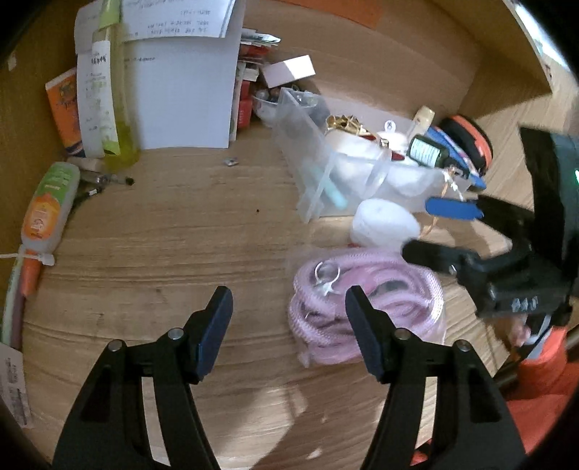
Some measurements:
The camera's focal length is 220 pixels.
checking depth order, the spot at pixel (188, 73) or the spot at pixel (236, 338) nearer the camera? spot at pixel (236, 338)
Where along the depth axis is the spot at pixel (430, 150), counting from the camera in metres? 0.232
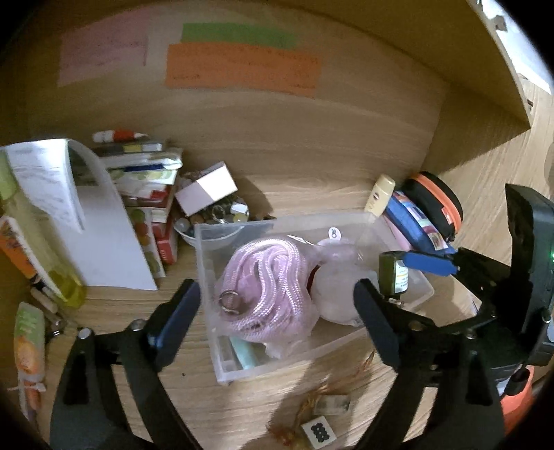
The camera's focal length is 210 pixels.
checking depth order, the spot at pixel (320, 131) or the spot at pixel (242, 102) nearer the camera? spot at pixel (242, 102)
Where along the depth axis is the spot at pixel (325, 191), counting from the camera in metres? 0.384
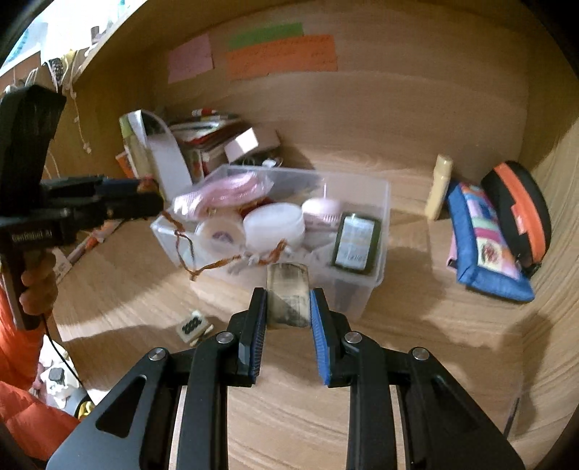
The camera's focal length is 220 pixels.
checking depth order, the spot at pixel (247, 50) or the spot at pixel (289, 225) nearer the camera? spot at pixel (289, 225)
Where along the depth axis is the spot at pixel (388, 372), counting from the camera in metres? 0.061
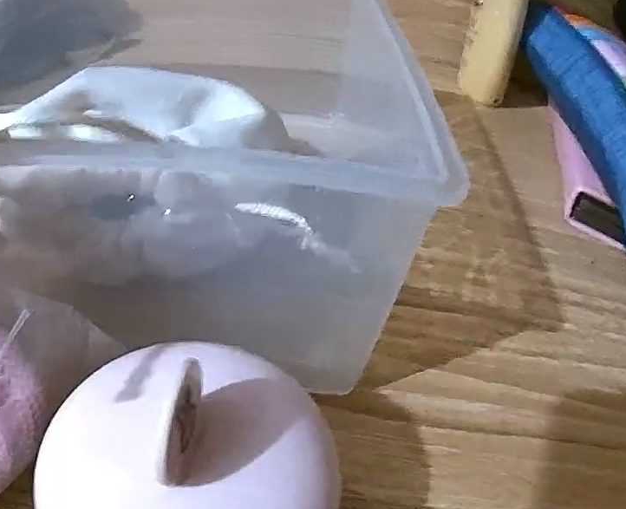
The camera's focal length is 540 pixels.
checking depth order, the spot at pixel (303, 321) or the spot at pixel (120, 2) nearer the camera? spot at pixel (303, 321)
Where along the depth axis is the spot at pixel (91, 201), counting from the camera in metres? 0.091
